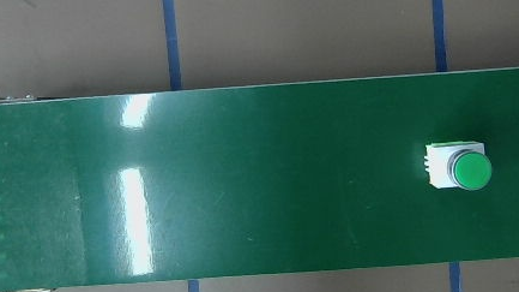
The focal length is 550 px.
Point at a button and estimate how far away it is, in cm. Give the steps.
Position in the image: (460, 168)
Edges: (452, 171), (492, 171)
Size in the image = 492 - 452 = 40 px
Real size ≈ 2.6 cm
Distance = focal length · real size / size in the image = 550 · 2.6 / 40 = 35.8 cm
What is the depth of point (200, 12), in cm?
50.0
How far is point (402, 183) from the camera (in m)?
0.44
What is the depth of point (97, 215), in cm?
43.9
